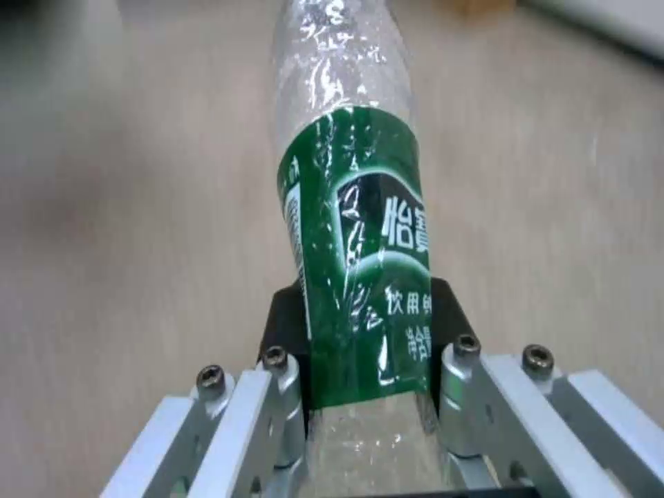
Give me the range from the camera to point (43, 360).
1) 137 millimeters
2) 279 millimeters
-> 2
Give me the range from the camera to point (194, 119).
1) 205 millimeters
2) 461 millimeters
3) 308 millimeters
-> 2
Give me the range from the camera to point (216, 142).
1) 447 millimeters
2) 778 millimeters
-> 1
Give me the range from the camera to point (270, 236).
1) 383 millimeters
2) 611 millimeters
-> 1
Give me the range from the camera to point (3, 113).
1) 1306 millimeters
2) 733 millimeters
3) 2328 millimeters
4) 411 millimeters
-> 4
Give me the range from the camera to point (104, 337).
1) 296 millimeters
2) 601 millimeters
-> 1
